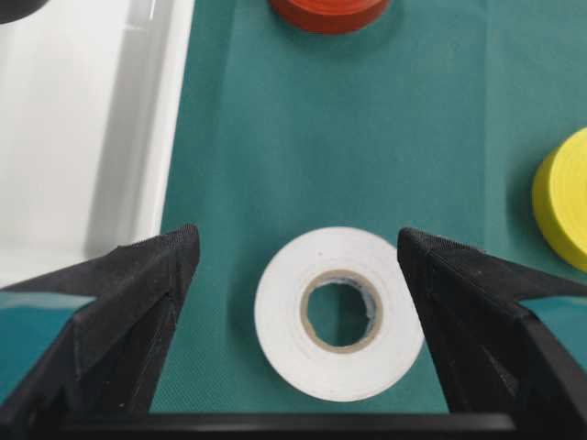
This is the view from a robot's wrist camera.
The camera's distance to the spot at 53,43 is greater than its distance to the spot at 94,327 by 20.0 centimetres.
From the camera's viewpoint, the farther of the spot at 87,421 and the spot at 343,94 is the spot at 343,94.
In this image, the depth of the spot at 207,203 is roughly 28.6 centimetres.
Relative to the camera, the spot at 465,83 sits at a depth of 31.1 centimetres.
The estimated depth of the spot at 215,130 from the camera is 29.6 centimetres.
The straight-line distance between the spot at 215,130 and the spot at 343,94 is 7.0 centimetres.
